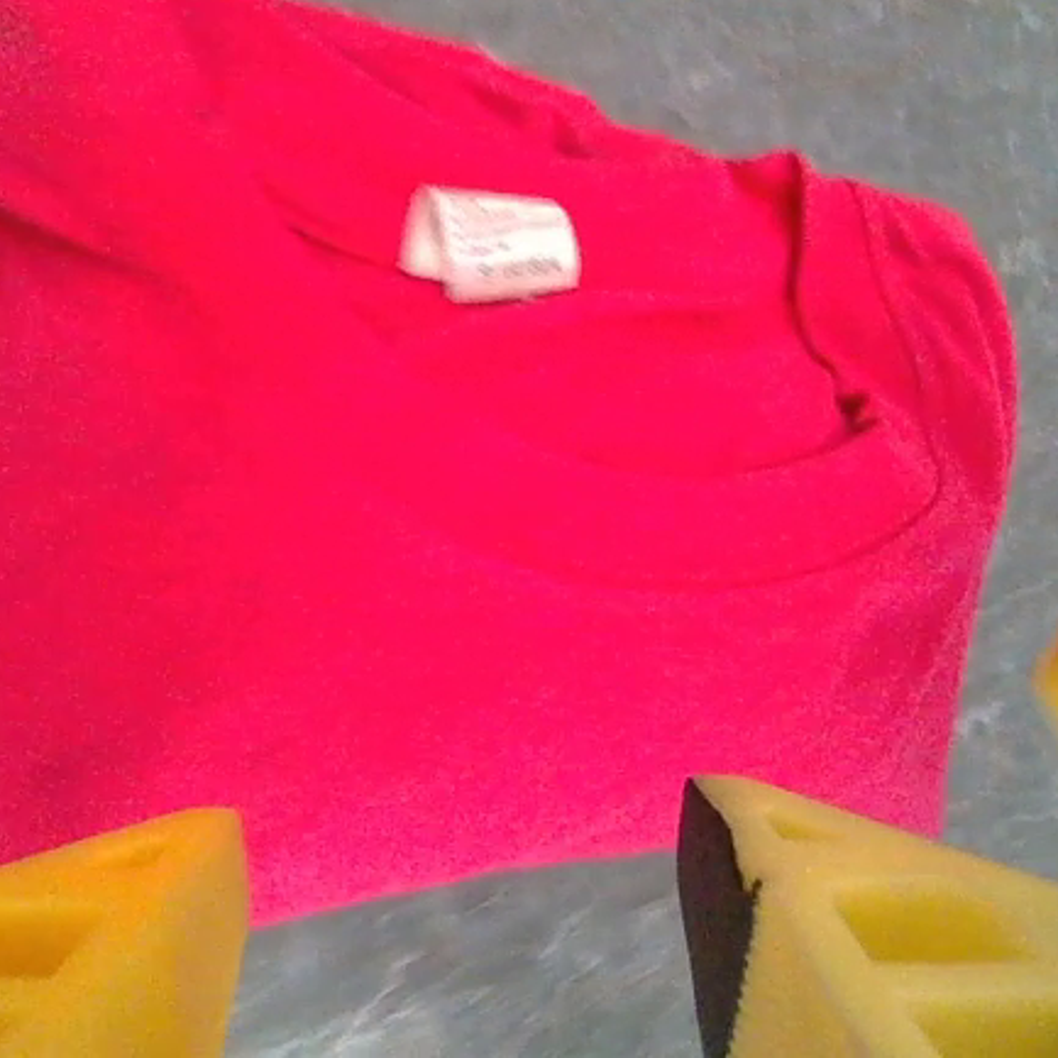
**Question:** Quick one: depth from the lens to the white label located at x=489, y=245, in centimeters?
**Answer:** Maybe 17.4 cm.

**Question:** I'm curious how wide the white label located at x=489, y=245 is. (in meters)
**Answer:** Approximately 0.020 m.

